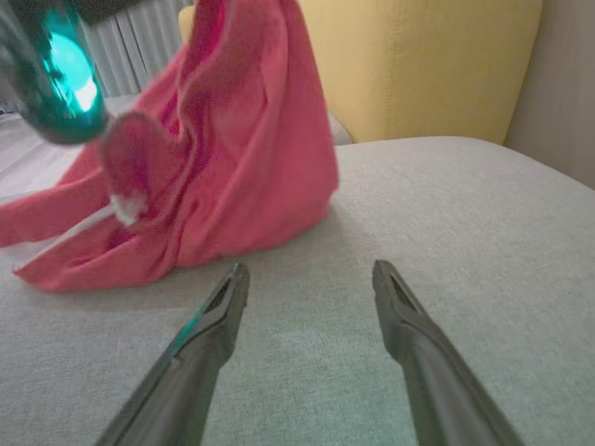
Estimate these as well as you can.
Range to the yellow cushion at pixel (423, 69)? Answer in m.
0.548 m
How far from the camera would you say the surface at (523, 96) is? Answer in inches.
24.2 in
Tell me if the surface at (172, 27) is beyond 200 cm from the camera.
Yep
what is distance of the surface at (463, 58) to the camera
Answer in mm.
545 mm
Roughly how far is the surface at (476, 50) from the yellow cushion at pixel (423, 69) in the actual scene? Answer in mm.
97 mm
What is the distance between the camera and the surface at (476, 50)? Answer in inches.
21.3 in
